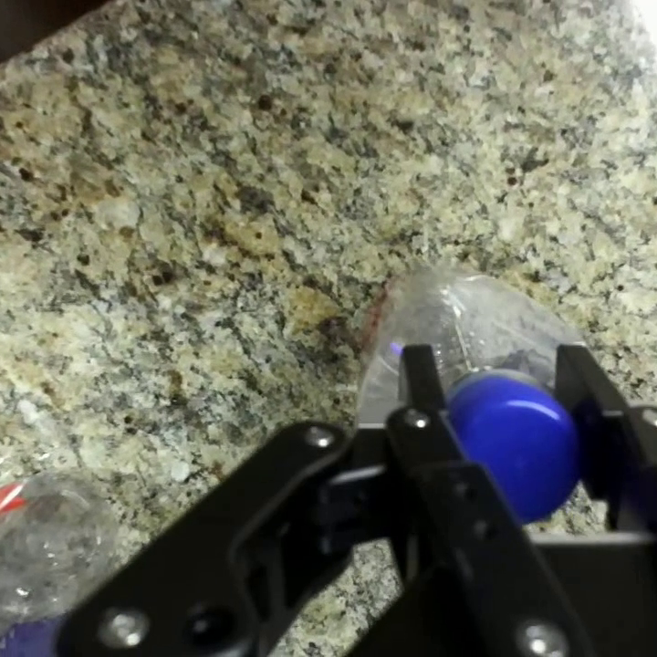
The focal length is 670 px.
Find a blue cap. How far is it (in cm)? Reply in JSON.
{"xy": [516, 432], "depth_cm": 14.1}
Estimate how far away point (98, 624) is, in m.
0.079
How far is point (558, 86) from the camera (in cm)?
31.4
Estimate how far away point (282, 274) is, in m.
0.314
